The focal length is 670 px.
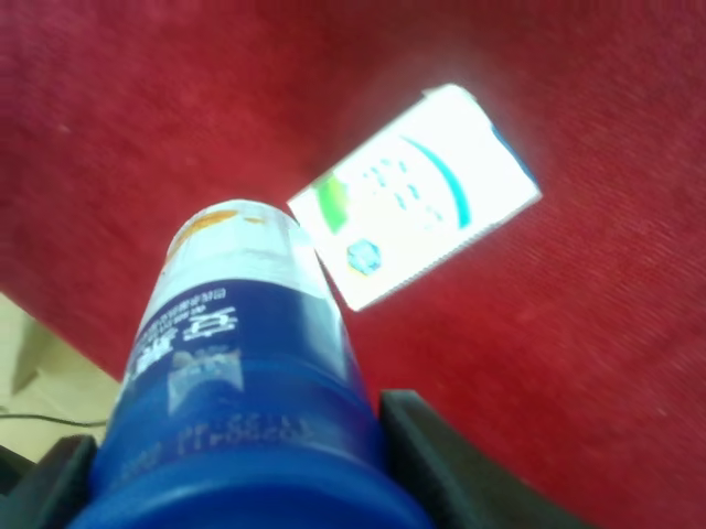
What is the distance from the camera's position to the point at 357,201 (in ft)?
1.05

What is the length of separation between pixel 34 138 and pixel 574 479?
14.88 inches

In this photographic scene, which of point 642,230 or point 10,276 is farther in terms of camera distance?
point 10,276

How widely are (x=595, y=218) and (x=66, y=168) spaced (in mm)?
315

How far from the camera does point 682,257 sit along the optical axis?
330 mm

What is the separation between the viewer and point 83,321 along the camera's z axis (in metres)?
0.43

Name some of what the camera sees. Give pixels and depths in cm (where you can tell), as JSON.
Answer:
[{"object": "bottle", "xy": [237, 374]}, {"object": "carton", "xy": [424, 198], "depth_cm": 31.1}]

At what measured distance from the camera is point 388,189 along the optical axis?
0.32 m

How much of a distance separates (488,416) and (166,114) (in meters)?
0.26

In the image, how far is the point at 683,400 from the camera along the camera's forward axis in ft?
1.09

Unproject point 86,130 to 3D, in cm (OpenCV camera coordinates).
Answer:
(-16.9, -9.2, 42.3)

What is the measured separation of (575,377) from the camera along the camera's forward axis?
355mm

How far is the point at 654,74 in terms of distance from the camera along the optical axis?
33.0 centimetres

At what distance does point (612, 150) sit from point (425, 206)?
104 mm

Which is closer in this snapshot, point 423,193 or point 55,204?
point 423,193

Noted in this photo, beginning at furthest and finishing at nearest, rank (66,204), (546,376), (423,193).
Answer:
1. (66,204)
2. (546,376)
3. (423,193)

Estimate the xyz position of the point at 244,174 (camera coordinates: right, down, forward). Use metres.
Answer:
(-0.066, -0.059, 0.388)

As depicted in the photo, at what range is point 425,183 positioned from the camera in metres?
0.31
